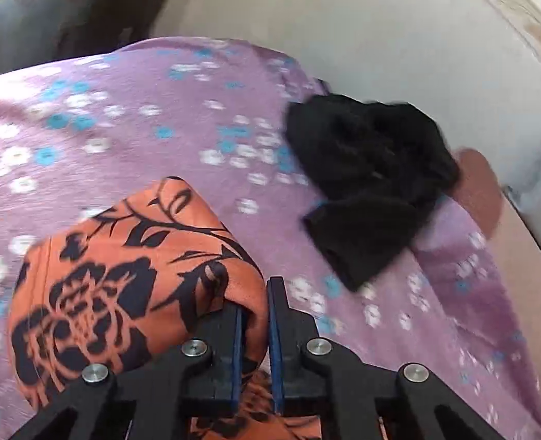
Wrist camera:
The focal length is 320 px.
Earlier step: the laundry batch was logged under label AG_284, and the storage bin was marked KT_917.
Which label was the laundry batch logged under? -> AG_284
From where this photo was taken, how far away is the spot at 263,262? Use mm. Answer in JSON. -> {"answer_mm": 295}
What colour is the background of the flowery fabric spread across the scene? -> It is a muted purple.
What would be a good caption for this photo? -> A gripper reaches over crumpled cloths lying on a flower-patterned cover.
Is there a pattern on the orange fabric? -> Yes, it has a dark floral-looking pattern.
